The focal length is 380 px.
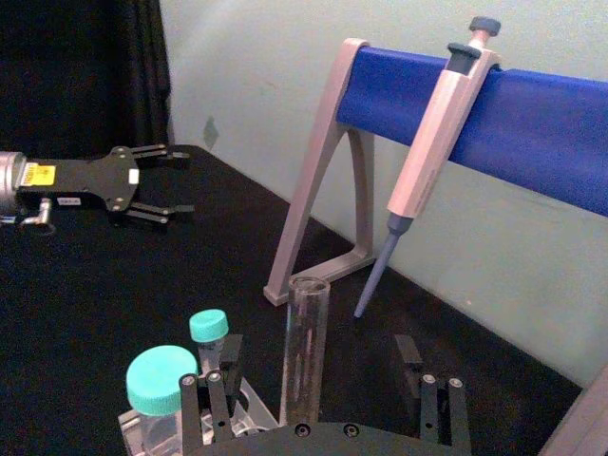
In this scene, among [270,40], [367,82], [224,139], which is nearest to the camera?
[367,82]

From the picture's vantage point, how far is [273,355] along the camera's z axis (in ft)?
1.177

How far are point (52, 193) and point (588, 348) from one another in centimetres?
51.3

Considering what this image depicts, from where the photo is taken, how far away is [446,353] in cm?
38.1

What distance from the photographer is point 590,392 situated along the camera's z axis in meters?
0.212

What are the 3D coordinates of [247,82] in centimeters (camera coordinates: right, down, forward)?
(-9.6, -25.8, 65.8)

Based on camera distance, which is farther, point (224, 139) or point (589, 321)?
point (224, 139)

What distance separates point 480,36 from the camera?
0.768 ft

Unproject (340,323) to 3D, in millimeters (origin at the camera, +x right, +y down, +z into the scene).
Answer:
(42, 104, 409)

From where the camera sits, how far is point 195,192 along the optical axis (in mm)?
657

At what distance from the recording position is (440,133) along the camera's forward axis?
0.249 m

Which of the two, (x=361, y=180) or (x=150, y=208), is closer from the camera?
(x=150, y=208)

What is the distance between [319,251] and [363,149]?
0.583 ft

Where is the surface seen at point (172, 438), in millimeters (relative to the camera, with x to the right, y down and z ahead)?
(-67, 110, 193)

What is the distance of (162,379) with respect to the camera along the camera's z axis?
0.596 ft

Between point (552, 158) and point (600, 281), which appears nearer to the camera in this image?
point (552, 158)

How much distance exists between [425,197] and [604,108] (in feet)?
0.362

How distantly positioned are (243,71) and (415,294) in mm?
476

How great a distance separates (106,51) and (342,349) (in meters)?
0.841

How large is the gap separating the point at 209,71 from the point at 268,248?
434mm

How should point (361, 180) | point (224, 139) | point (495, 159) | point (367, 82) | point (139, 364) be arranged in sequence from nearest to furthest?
point (139, 364)
point (495, 159)
point (367, 82)
point (361, 180)
point (224, 139)

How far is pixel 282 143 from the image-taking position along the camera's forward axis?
630 millimetres

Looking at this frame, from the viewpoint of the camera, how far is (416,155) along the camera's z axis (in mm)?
257
